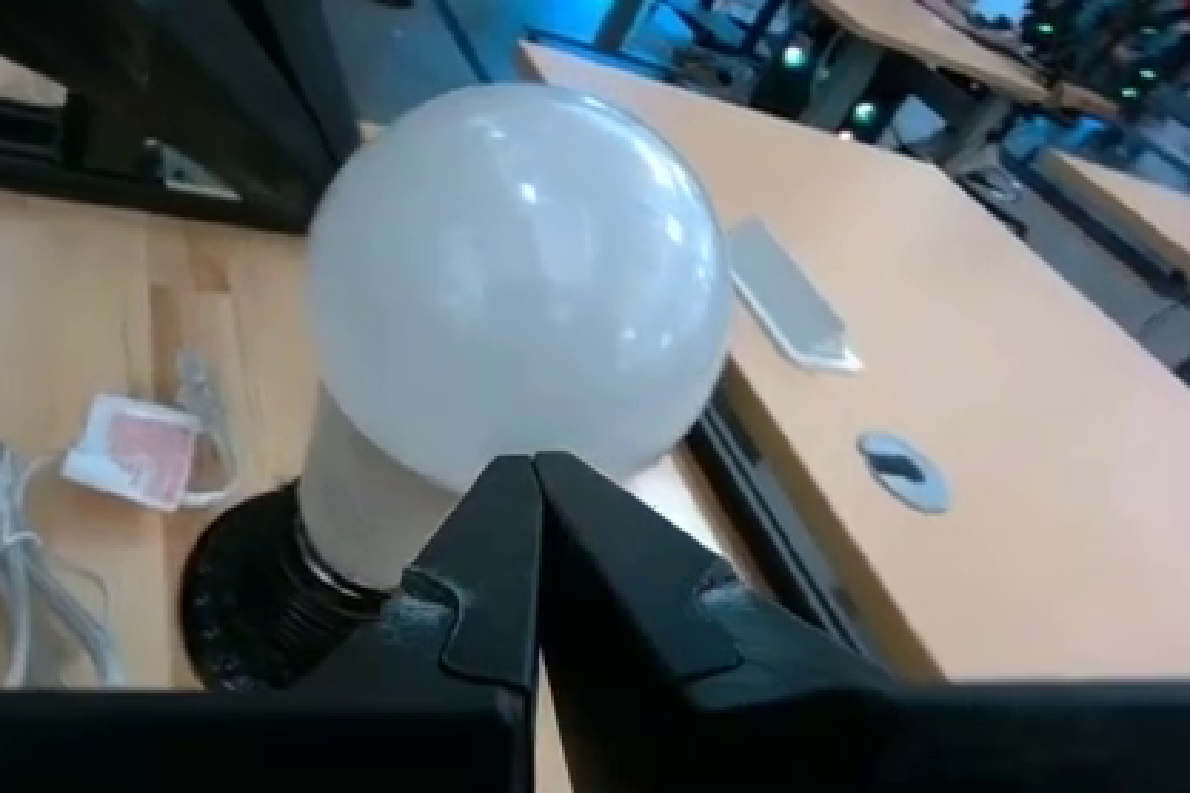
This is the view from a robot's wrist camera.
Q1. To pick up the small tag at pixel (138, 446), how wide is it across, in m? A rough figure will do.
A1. 0.05 m

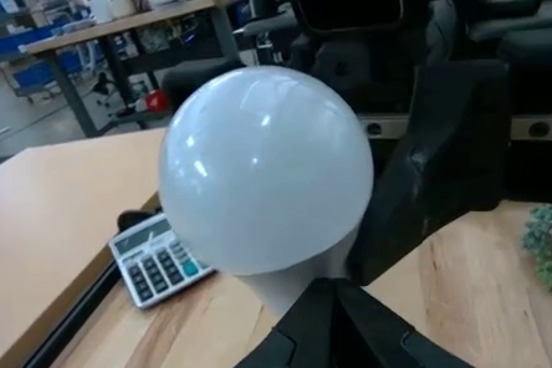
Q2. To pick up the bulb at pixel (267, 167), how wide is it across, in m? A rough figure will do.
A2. 0.06 m

